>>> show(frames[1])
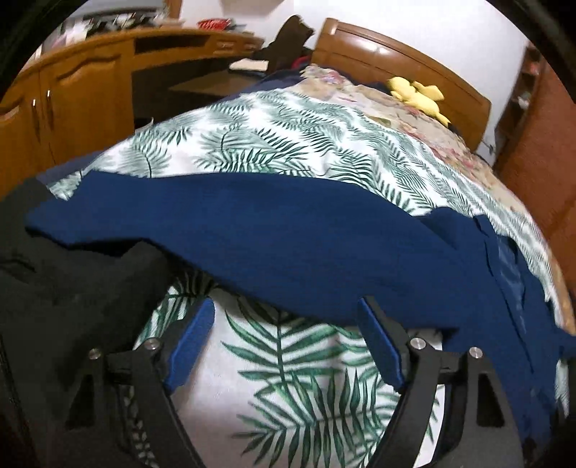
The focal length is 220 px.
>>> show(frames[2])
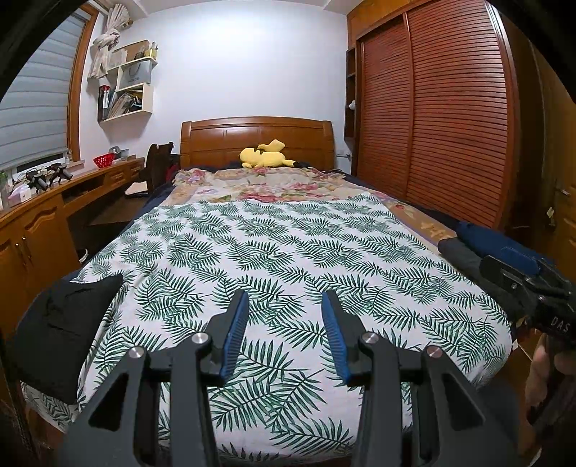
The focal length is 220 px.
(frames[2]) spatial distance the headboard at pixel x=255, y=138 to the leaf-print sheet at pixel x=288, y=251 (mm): 1569
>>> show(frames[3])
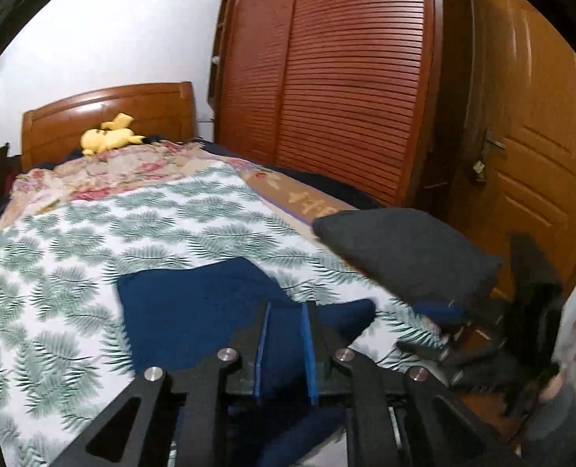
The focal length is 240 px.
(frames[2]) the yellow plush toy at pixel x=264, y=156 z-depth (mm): 1791
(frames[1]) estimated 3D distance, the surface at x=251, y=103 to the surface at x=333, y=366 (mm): 523
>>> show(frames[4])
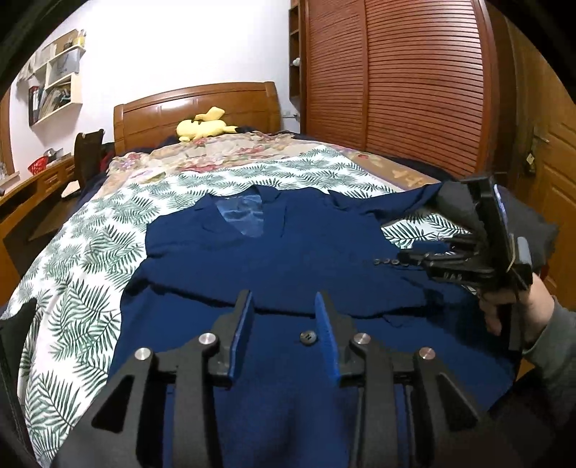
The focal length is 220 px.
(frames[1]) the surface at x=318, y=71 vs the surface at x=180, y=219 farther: surface at x=318, y=71
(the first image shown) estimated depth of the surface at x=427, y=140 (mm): 772
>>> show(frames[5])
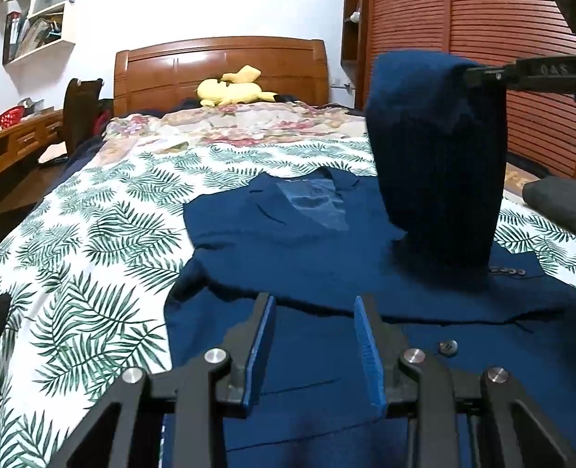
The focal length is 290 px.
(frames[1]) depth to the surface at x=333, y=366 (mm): 121
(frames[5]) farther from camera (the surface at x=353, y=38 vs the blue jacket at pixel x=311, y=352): surface at x=353, y=38
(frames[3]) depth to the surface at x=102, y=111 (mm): 1191
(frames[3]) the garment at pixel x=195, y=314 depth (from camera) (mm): 322
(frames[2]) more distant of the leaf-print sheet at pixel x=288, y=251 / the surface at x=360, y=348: leaf-print sheet at pixel x=288, y=251
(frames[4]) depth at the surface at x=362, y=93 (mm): 980
